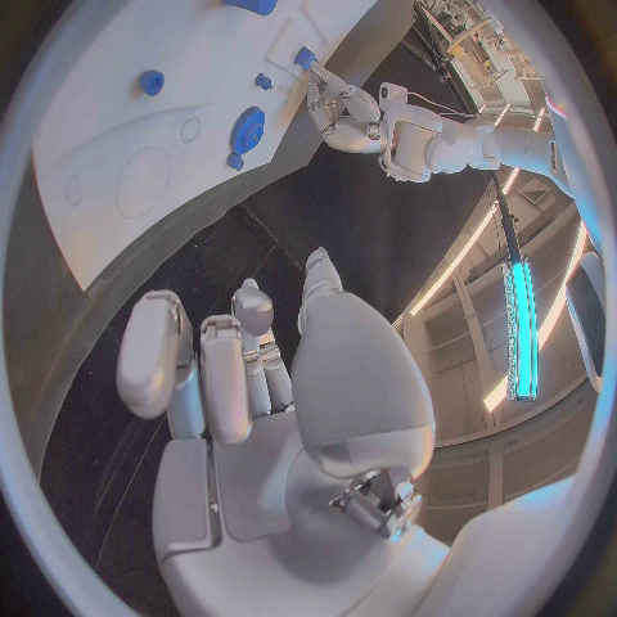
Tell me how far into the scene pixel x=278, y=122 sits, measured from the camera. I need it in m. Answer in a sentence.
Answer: Looking through the camera, pixel x=278, y=122 is about 0.251 m away.
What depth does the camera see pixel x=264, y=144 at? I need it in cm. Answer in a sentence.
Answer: The depth of pixel x=264, y=144 is 27.2 cm.
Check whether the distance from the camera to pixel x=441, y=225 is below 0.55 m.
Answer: No.
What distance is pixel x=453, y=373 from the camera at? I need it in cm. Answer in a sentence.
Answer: The z-distance from the camera to pixel x=453, y=373 is 204.0 cm.
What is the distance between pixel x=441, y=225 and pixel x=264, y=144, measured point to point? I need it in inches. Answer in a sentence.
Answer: The segment joining pixel x=441, y=225 and pixel x=264, y=144 has a length of 47.9 in.
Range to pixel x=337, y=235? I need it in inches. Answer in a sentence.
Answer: Seen from the camera, pixel x=337, y=235 lies at a depth of 43.2 in.
